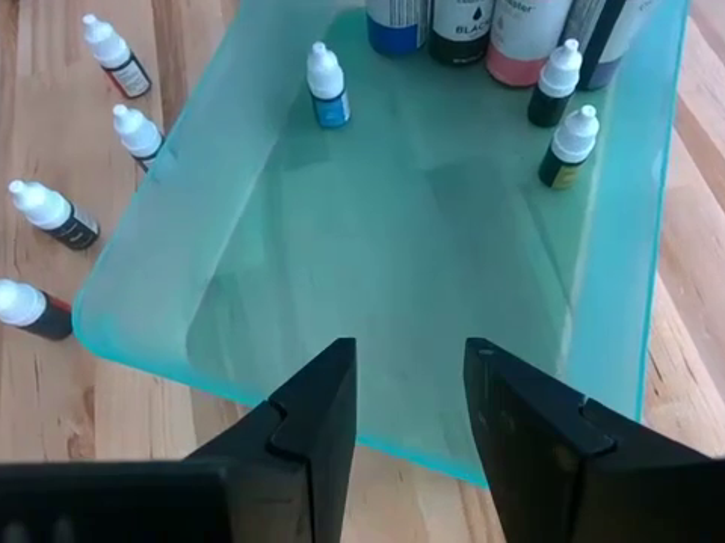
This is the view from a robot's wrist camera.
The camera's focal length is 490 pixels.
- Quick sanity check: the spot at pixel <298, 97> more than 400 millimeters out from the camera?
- no
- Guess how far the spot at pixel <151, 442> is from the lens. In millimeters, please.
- 217 millimeters
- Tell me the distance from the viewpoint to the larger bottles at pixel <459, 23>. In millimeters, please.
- 249 millimeters
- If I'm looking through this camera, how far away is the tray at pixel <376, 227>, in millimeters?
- 248 millimeters
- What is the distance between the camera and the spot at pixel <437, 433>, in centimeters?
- 21.0 centimeters
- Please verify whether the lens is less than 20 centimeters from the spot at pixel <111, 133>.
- no
